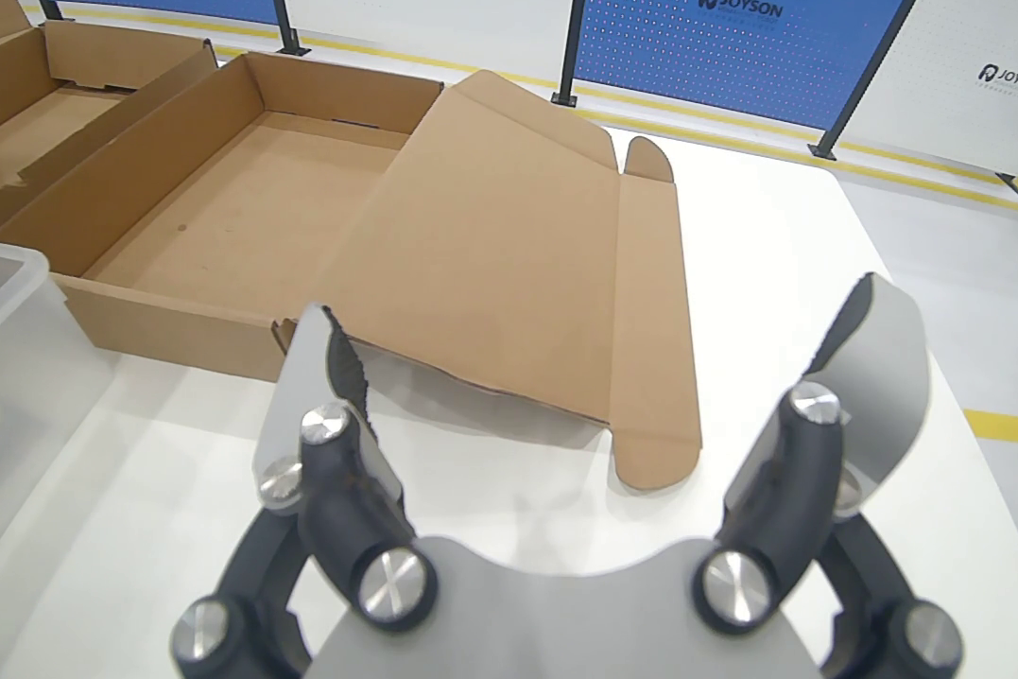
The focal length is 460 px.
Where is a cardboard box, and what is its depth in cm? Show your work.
Position in the image: (488, 247)
Edge pixels: (91, 156), (687, 313)
Apparent span = sqrt((687 - 91)**2 + (313 - 156)**2) = 616 px
True span ~ 48.3 cm
Depth = focal length * true span / apparent span = 460 * 48.3 / 616 = 36.1 cm
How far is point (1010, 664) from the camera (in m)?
0.235
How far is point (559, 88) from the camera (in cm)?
245.9
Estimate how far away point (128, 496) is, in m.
0.229
